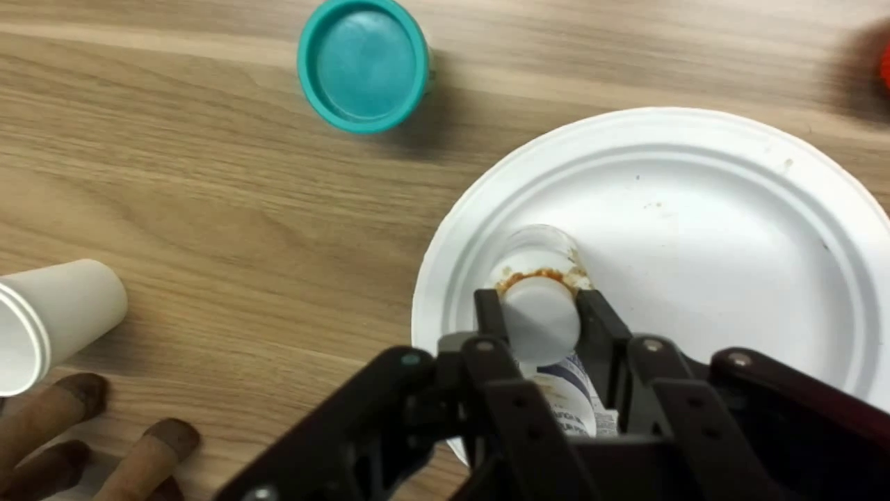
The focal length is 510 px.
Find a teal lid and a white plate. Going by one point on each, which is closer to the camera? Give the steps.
Teal lid: pixel (363, 56), depth ~ 19.5 cm
White plate: pixel (727, 228), depth ~ 23.3 cm
Depths: 19.5 < 23.3
Answer: teal lid
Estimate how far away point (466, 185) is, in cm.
25.2
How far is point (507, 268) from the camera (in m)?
0.179
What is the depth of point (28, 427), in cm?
28.9
